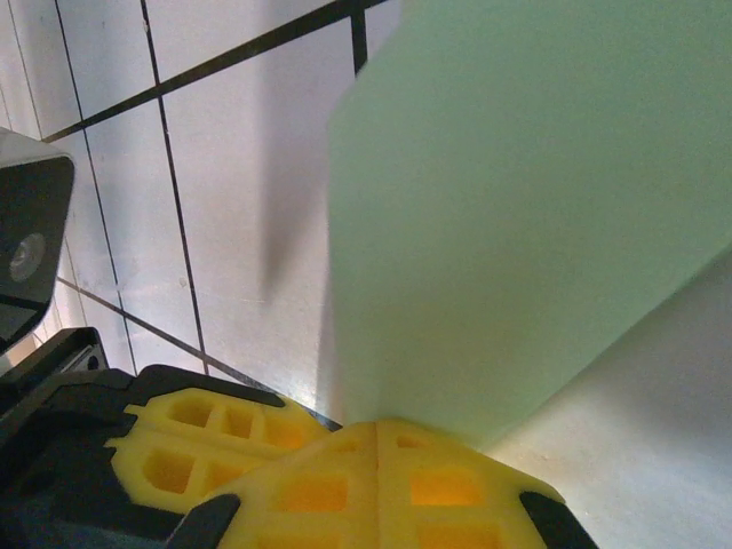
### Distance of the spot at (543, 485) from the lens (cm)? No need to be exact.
6 cm

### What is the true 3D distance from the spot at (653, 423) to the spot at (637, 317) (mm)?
16 mm

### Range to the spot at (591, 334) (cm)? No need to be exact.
7 cm

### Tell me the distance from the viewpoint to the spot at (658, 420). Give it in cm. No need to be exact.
6 cm

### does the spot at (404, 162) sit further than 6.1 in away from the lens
No

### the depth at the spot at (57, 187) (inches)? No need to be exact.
4 in

